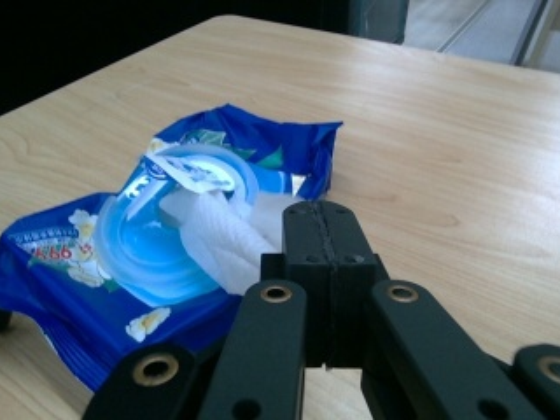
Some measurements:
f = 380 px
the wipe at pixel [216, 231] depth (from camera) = 178 mm
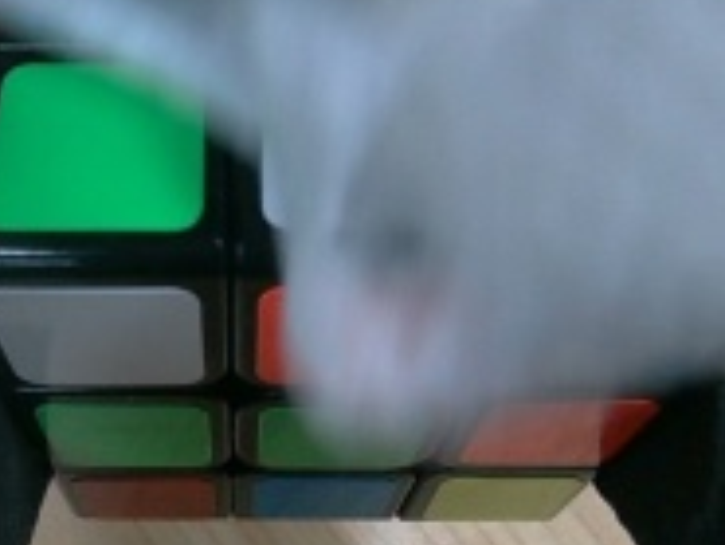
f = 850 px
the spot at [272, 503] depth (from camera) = 93 mm
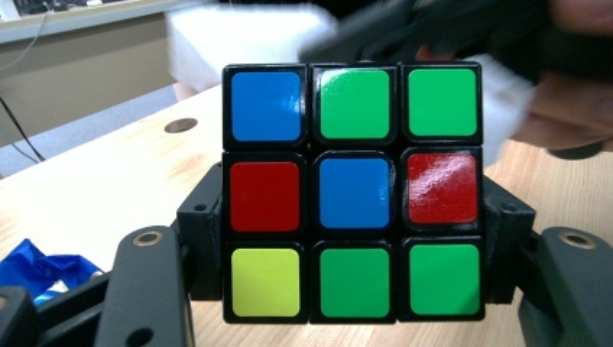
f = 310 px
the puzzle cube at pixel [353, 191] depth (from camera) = 73 mm
